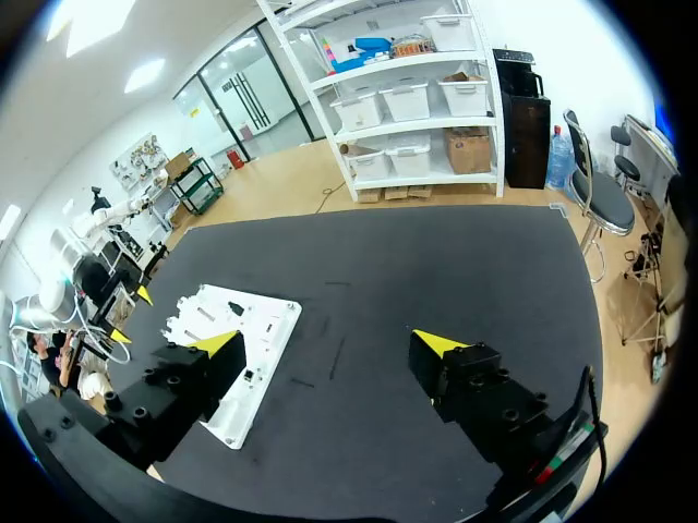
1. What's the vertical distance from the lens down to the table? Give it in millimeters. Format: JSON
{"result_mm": 271}
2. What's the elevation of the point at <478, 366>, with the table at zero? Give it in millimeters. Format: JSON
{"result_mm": 187}
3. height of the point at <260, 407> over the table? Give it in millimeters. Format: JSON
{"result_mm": 0}
